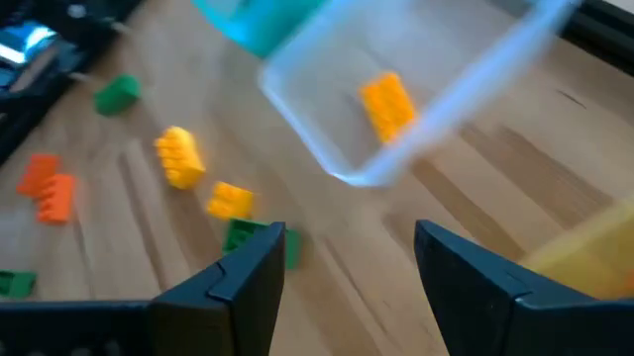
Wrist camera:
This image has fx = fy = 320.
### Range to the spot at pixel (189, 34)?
0.428 m.

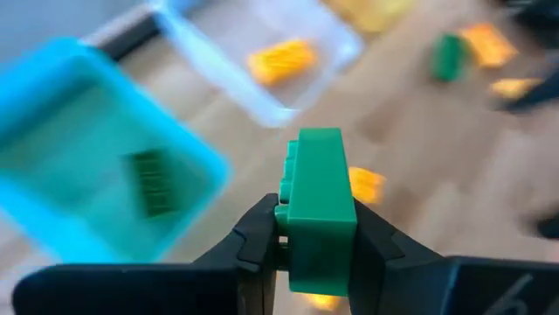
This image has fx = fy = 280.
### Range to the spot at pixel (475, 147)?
0.375 m.

